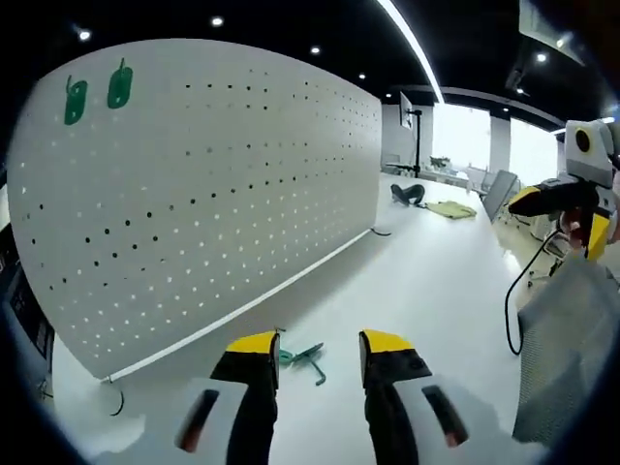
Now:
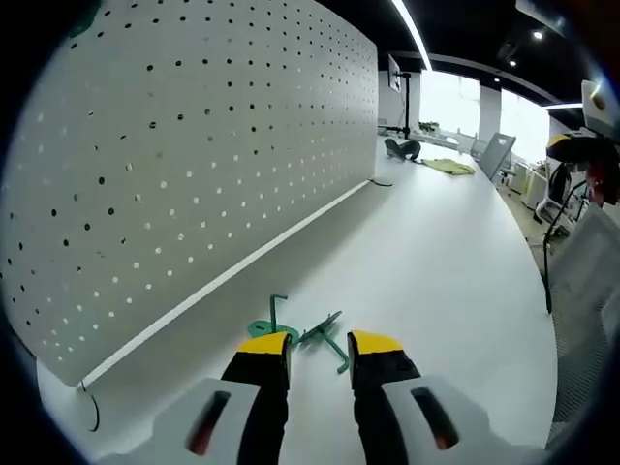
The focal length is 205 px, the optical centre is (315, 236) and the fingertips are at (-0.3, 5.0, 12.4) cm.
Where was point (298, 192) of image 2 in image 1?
[293, 239]
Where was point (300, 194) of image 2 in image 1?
[294, 240]
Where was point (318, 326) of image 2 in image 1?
[305, 352]
